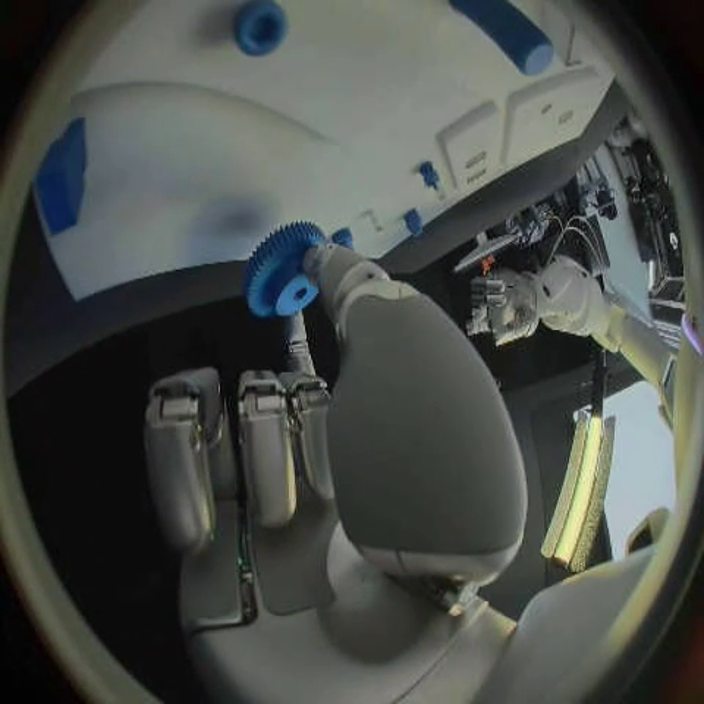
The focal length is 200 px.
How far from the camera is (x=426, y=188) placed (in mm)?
178

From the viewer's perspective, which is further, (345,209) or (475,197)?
(475,197)

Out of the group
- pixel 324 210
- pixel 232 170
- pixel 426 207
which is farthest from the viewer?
pixel 426 207

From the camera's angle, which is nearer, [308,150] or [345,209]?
[308,150]

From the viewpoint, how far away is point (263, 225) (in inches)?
5.10

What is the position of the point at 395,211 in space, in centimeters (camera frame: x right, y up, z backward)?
(5.7, 13.2, -20.6)

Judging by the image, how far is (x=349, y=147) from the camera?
98mm

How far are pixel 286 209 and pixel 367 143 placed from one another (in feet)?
0.222

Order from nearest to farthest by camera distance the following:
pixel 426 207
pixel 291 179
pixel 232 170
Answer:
pixel 232 170, pixel 291 179, pixel 426 207

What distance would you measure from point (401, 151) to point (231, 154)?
11.6 centimetres

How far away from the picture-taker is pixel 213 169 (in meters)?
0.068

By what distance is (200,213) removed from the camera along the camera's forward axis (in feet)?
0.281

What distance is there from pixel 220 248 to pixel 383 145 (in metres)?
0.131

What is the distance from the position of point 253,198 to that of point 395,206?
155 mm

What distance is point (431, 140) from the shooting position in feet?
0.362

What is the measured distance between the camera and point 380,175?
0.136 m

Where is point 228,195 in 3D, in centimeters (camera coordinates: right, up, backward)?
(-6.8, 7.2, -8.8)

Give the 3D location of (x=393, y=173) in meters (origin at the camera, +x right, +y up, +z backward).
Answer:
(0.040, 0.121, -0.139)

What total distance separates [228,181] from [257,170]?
0.017m

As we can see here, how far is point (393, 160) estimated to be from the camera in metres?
0.123

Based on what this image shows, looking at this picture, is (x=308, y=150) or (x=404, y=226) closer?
(x=308, y=150)

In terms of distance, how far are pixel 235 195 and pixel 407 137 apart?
4.63 inches

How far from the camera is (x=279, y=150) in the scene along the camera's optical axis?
80mm
